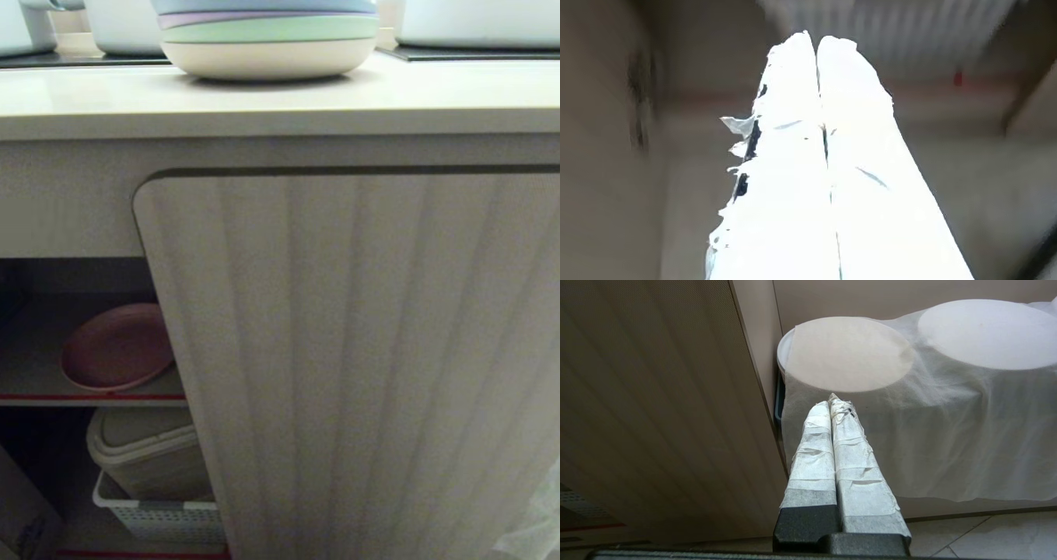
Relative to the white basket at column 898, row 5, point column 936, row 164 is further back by 19.7 cm.
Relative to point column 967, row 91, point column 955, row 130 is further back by 10.0 cm.
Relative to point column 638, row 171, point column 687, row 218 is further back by 10.6 cm.
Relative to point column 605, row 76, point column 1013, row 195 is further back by 19.4 cm.
